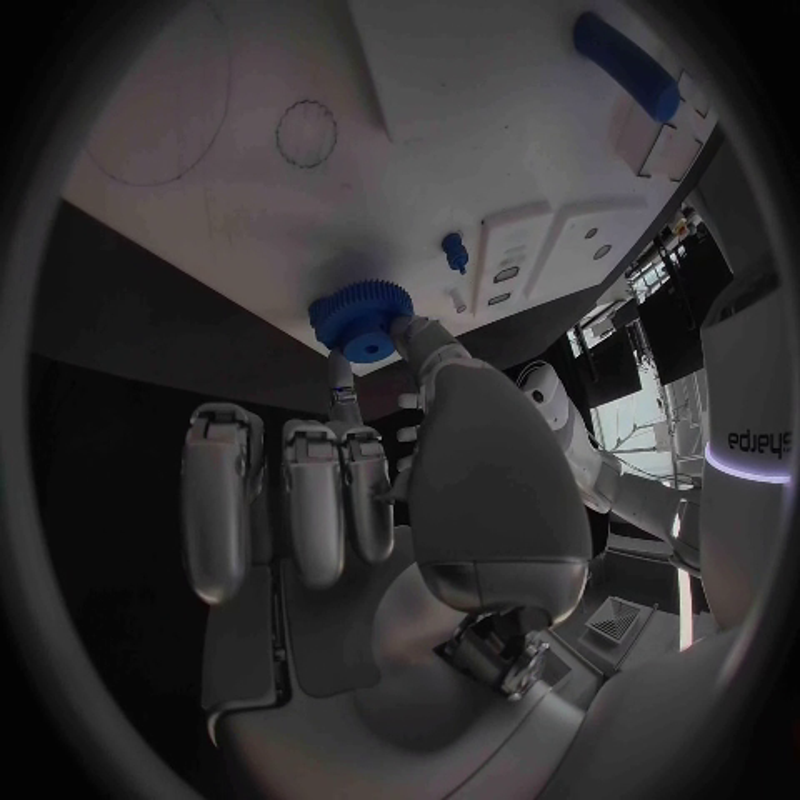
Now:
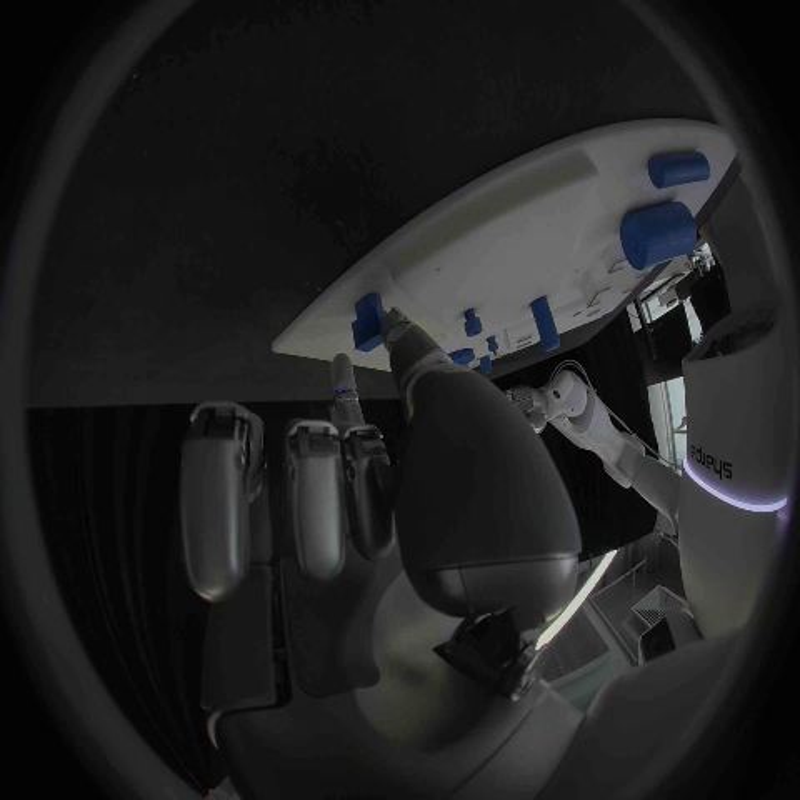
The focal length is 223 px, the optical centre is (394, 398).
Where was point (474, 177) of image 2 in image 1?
out of view
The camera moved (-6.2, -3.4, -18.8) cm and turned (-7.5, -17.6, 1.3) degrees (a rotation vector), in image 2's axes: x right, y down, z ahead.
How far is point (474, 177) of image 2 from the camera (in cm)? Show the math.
Same point in image 1: out of view, so can't triangulate
Depth ≈ 8.1 cm
